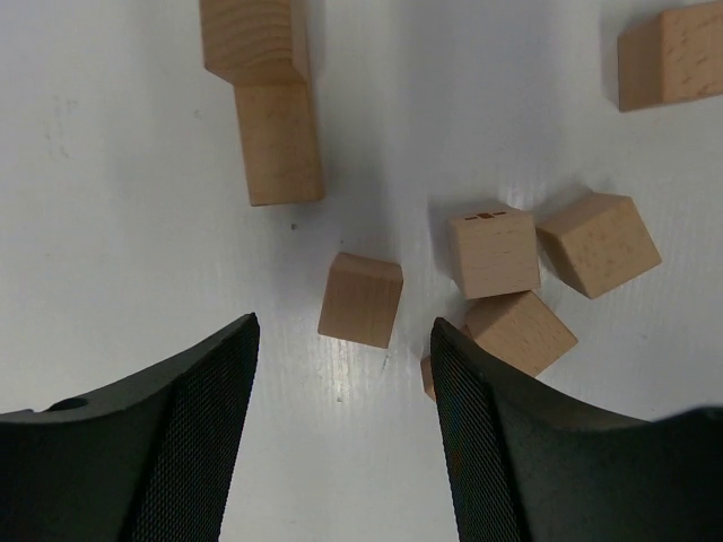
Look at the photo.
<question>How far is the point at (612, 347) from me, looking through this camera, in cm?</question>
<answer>~20.4 centimeters</answer>
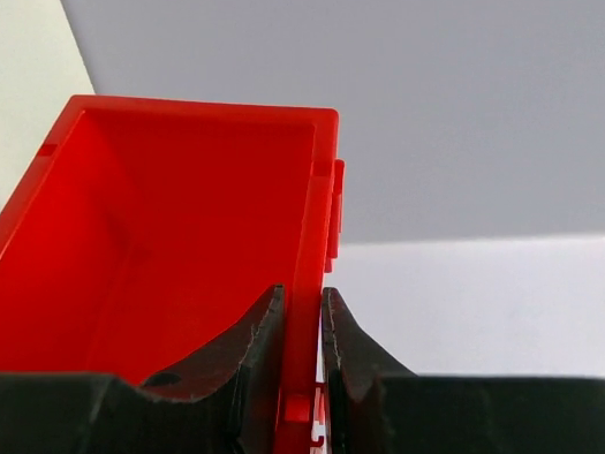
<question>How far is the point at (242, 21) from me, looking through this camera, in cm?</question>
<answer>~49.9 centimeters</answer>
